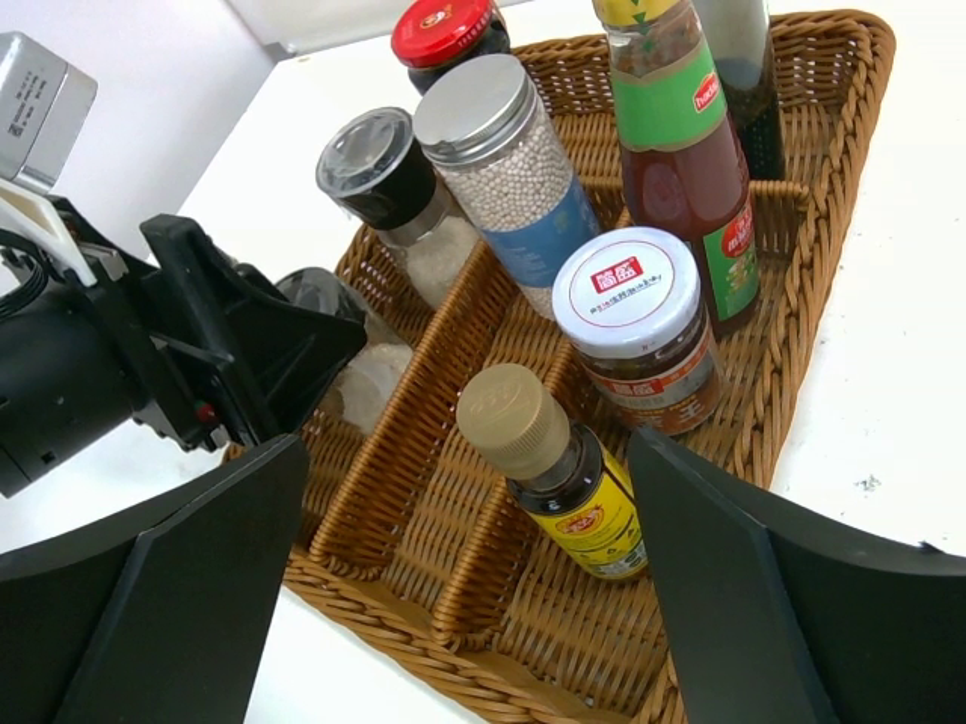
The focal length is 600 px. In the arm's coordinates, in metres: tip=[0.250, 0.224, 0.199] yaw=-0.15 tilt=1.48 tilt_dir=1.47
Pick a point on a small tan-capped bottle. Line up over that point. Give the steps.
Small tan-capped bottle: pixel (568, 483)
Spot straight below the gripper: (582, 543)
Gap right in the image ≈ 0.007 m, after correcting for the viewing angle (in raw pixels, the point is left of the landing spot)
Gap up in the image ≈ 0.010 m
Image right, in the arm's axes = (cos(yaw), sin(yaw)) = (cos(-0.15), sin(-0.15)) = (0.989, -0.149)
Image up, in the arm's axes = (-sin(yaw), cos(yaw)) = (0.149, 0.989)
Move = gap right * image right + gap up * image up = 0.007 * (0.989, -0.149) + 0.010 * (0.149, 0.989) = (0.008, 0.009) m
New position = tip + move = (0.250, 0.224) + (0.008, 0.009) = (0.258, 0.233) m
Distance to move = sqrt(0.008^2 + 0.009^2) = 0.012 m
Lined up before the move (within 0.02 m)? 0.012 < 0.02, so yes
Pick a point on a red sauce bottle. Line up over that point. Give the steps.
Red sauce bottle: pixel (686, 169)
Spot straight below the gripper: (582, 543)
Gap right in the image ≈ 0.069 m
Gap up in the image ≈ 0.127 m
Image right, in the arm's axes = (cos(yaw), sin(yaw)) = (cos(-0.15), sin(-0.15)) = (0.989, -0.149)
Image up, in the arm's axes = (-sin(yaw), cos(yaw)) = (0.149, 0.989)
Move = gap right * image right + gap up * image up = 0.069 * (0.989, -0.149) + 0.127 * (0.149, 0.989) = (0.087, 0.115) m
New position = tip + move = (0.250, 0.224) + (0.087, 0.115) = (0.337, 0.339) m
Distance to move = sqrt(0.087^2 + 0.115^2) = 0.144 m
Lined up before the move (within 0.02 m)? 0.144 >= 0.02, so no
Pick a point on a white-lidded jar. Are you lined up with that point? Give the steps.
White-lidded jar: pixel (628, 308)
Spot straight below the gripper: (582, 543)
Gap right in the image ≈ 0.034 m
Gap up in the image ≈ 0.086 m
Image right, in the arm's axes = (cos(yaw), sin(yaw)) = (cos(-0.15), sin(-0.15)) = (0.989, -0.149)
Image up, in the arm's axes = (-sin(yaw), cos(yaw)) = (0.149, 0.989)
Move = gap right * image right + gap up * image up = 0.034 * (0.989, -0.149) + 0.086 * (0.149, 0.989) = (0.046, 0.080) m
New position = tip + move = (0.250, 0.224) + (0.046, 0.080) = (0.296, 0.304) m
Distance to move = sqrt(0.046^2 + 0.080^2) = 0.092 m
Lined up (within 0.02 m)? 0.092 >= 0.02, so no
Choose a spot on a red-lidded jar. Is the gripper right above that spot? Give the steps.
Red-lidded jar: pixel (441, 33)
Spot straight below the gripper: (582, 543)
Gap right in the image ≈ -0.034 m
Gap up in the image ≈ 0.278 m
Image right, in the arm's axes = (cos(yaw), sin(yaw)) = (cos(-0.15), sin(-0.15)) = (0.989, -0.149)
Image up, in the arm's axes = (-sin(yaw), cos(yaw)) = (0.149, 0.989)
Move = gap right * image right + gap up * image up = -0.034 * (0.989, -0.149) + 0.278 * (0.149, 0.989) = (0.008, 0.280) m
New position = tip + move = (0.250, 0.224) + (0.008, 0.280) = (0.258, 0.504) m
Distance to move = sqrt(0.008^2 + 0.280^2) = 0.280 m
Lined up (within 0.02 m)? 0.280 >= 0.02, so no
